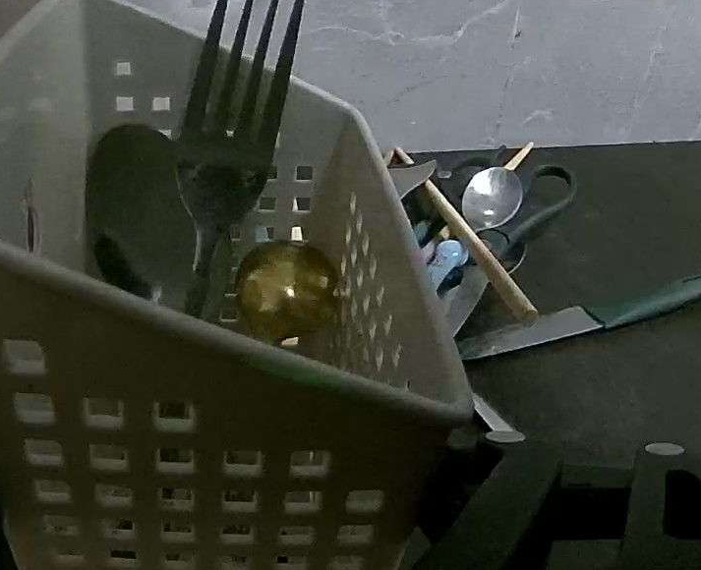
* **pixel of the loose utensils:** (486,240)
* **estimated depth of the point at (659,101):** 559 mm
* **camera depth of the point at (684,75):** 553 mm
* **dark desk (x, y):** (692,387)
